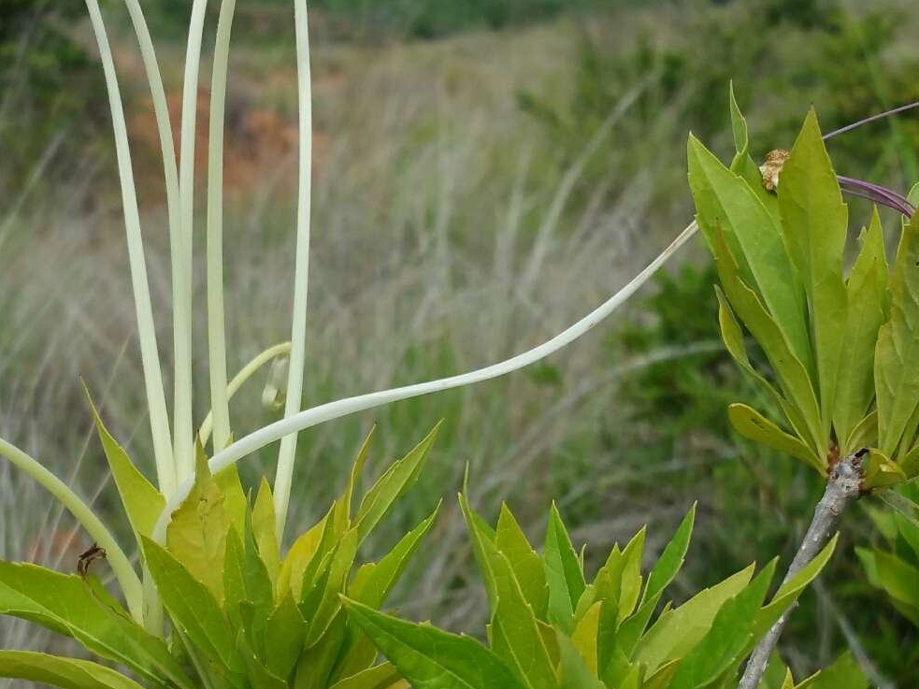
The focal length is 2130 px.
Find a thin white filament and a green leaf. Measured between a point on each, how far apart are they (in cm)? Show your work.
Thin white filament: pixel (302, 209), depth: about 43.3 cm
Green leaf: pixel (815, 248), depth: about 39.7 cm
Gap in the image plane: about 9.8 cm
Depth gap = 43.3 - 39.7 = 3.6 cm
Distance = sqrt(gap in the image plane^2 + depth gap^2) = sqrt(9.8^2 + 3.6^2) = 10.4 cm
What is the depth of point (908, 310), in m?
0.39
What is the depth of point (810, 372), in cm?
40.8
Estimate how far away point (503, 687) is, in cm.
35.8
